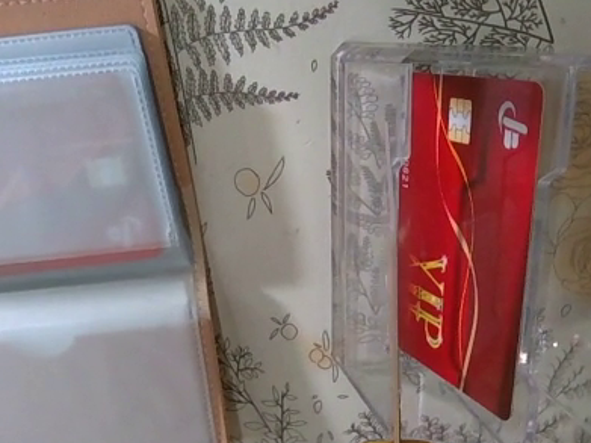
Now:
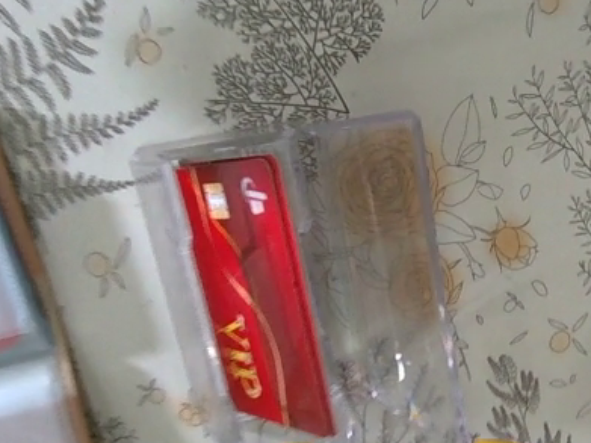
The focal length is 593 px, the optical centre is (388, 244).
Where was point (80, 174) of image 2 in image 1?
[242, 79]
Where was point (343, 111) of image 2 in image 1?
[547, 39]
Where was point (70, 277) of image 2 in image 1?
[217, 192]
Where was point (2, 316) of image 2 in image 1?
[148, 225]
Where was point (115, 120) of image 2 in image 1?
[288, 20]
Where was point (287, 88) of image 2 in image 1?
[487, 4]
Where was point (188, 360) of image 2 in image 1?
[327, 299]
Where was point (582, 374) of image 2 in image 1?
out of view
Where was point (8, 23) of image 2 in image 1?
out of view
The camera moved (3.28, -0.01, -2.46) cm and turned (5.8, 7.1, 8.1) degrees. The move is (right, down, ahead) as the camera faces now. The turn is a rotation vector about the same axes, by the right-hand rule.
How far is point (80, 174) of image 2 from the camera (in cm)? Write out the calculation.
In image 1: (242, 79)
Lens distortion: small
With the camera's turn undone = (242, 79) rotated by (-5.8, -7.1, -8.1) degrees = (147, 164)
Disparity in x = 147 - 80 = 67 px
Pixels from centre = 147 - 388 = -241 px
Depth = (focal length * move right - pixels from centre * move ahead) / disparity = (593 * 3.28 - (-241) * (-2.46)) / 67 = (1945.04 - 592.86) / 67 = 1352.18 / 67 = 20.2 cm
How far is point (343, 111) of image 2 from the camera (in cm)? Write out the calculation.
In image 1: (547, 39)
Lens distortion: small
With the camera's turn undone = (547, 39) rotated by (-5.8, -7.1, -8.1) degrees = (443, 94)
Disparity in x = 443 - 343 = 100 px
Pixels from centre = 443 - 388 = 55 px
Depth = (focal length * move right - pixels from centre * move ahead) / disparity = (593 * 3.28 - 55 * (-2.46)) / 100 = (1945.04 - (-135.3)) / 100 = 2080.34 / 100 = 20.8 cm
